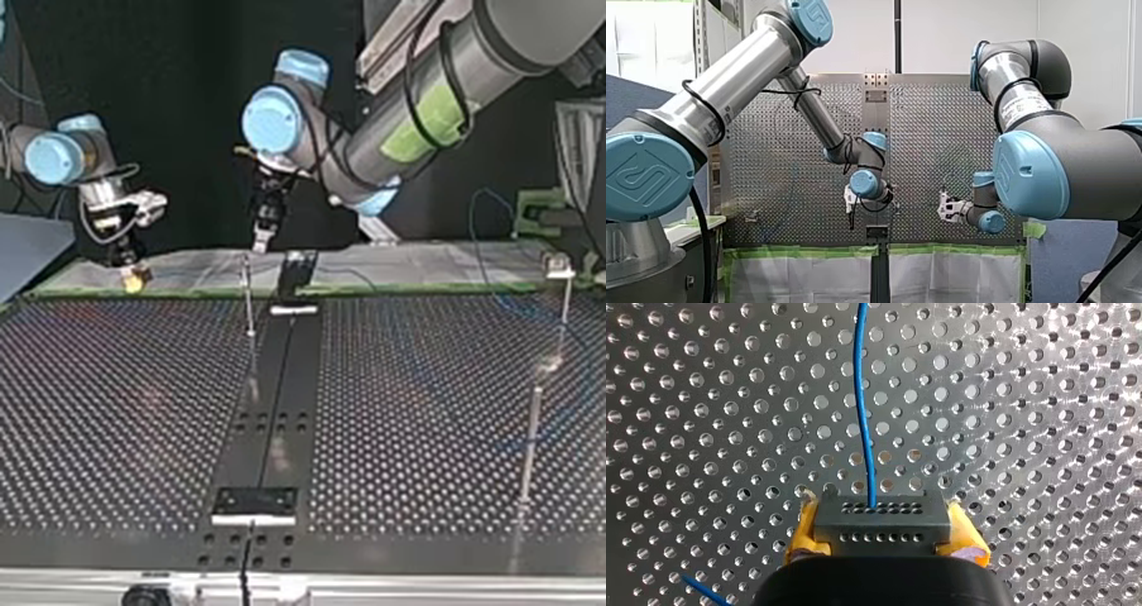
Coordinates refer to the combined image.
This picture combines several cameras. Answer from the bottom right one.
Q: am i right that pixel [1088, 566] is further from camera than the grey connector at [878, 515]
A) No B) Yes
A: B
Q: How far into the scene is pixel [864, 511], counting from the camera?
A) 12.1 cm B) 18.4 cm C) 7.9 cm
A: A
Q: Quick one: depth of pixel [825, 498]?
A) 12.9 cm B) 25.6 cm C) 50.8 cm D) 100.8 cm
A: A
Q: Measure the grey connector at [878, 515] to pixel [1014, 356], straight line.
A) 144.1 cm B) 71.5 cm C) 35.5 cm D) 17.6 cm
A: D
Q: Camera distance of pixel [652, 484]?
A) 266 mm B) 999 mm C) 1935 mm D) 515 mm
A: A
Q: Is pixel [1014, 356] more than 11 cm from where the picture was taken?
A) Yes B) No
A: A
